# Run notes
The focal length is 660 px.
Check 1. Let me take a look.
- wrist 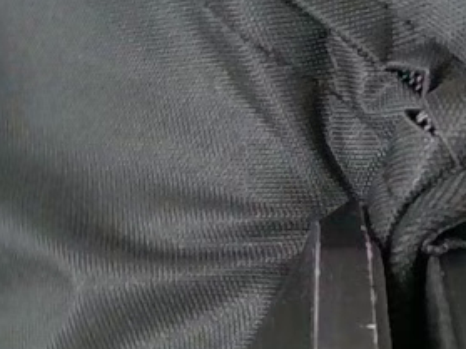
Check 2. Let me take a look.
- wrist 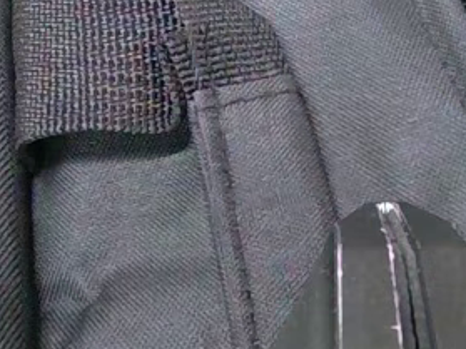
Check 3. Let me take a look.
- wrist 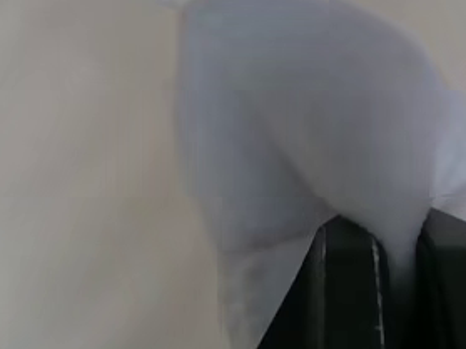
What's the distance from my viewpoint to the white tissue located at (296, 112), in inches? From the viewpoint of this photo, the white tissue located at (296, 112) is 3.8 inches away.
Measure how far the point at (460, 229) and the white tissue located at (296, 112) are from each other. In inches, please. The distance from the point at (460, 229) to the white tissue located at (296, 112) is 1.2 inches.
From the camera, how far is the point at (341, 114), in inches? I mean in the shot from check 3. The camera sees the point at (341, 114) at a depth of 3.6 inches.
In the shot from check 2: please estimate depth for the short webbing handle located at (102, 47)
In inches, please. In camera coordinates, the short webbing handle located at (102, 47) has a depth of 4.8 inches.
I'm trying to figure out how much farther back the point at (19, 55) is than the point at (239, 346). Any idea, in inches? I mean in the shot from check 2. With the point at (239, 346) set to zero depth, the point at (19, 55) sits at 1.4 inches.
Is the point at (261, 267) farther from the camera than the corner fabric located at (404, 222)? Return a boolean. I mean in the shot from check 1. True
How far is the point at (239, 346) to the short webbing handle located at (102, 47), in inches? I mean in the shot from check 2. A straight line from the point at (239, 346) to the short webbing handle located at (102, 47) would be 2.3 inches long.
